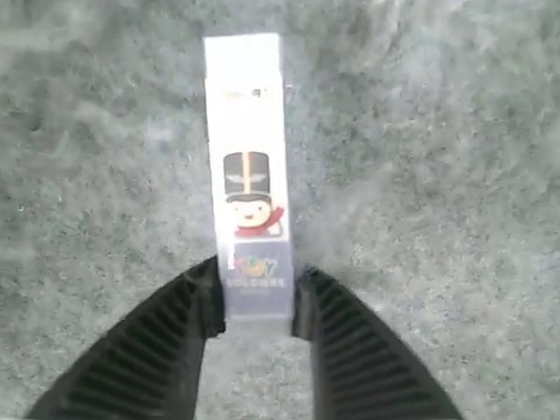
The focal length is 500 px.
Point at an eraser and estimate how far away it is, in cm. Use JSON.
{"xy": [243, 78], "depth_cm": 11.4}
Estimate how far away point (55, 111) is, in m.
0.16
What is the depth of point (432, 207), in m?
0.17
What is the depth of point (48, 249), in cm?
18.0
